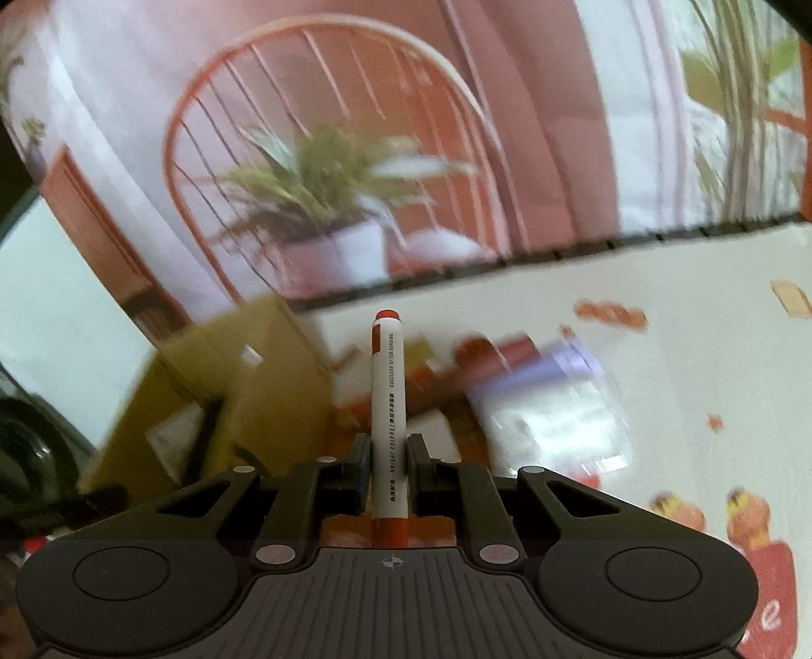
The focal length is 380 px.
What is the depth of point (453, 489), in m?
0.088
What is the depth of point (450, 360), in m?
0.304
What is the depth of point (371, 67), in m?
0.271
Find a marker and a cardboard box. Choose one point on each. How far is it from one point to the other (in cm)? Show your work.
Marker: pixel (390, 492), depth ≈ 12.1 cm
Cardboard box: pixel (274, 415), depth ≈ 23.1 cm
Difference in the image plane ≈ 7.2 cm
Depth difference = 23.1 - 12.1 = 11.0 cm
Total distance = sqrt(difference in the image plane^2 + depth difference^2) = sqrt(7.2^2 + 11.0^2) = 13.1 cm
